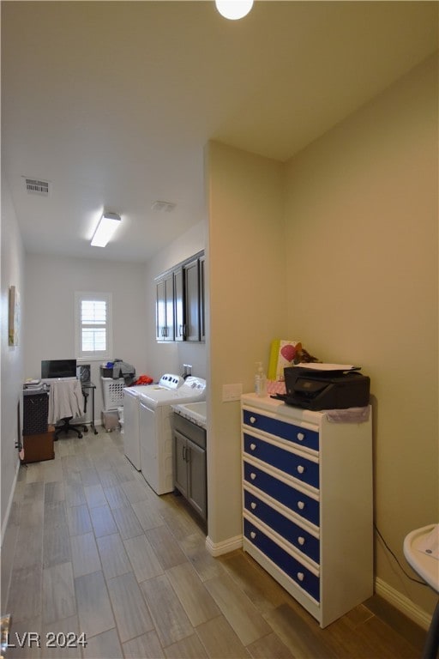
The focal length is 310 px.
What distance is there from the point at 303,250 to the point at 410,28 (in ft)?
3.97

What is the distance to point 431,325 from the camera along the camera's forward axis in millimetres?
1546

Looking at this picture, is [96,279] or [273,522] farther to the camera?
[96,279]

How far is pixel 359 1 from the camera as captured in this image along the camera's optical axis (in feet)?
4.27

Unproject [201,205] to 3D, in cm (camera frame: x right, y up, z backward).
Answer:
(-19, 131, -331)

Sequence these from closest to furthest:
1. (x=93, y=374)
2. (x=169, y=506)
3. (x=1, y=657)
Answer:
(x=1, y=657) → (x=169, y=506) → (x=93, y=374)

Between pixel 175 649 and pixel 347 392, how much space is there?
4.87 ft

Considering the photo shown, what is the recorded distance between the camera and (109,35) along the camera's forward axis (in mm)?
1433

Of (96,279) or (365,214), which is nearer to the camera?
(365,214)

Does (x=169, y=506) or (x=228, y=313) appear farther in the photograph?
(x=169, y=506)

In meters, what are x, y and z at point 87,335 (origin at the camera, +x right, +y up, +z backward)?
(-2.29, -0.11, -5.41)

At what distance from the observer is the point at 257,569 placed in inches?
78.5

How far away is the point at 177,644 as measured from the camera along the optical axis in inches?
58.9

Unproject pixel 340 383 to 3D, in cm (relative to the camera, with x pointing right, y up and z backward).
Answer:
(64, -29, -166)

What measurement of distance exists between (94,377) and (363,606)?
189 inches

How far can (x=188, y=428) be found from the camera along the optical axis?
2615 millimetres

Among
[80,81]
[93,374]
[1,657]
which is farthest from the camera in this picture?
[93,374]

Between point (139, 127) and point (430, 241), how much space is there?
1888 millimetres

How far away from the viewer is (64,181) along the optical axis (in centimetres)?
274

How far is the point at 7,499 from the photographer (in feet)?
8.47

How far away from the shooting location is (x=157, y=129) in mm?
2100

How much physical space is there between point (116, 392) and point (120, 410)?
0.33 m

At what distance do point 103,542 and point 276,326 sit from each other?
2.04 m
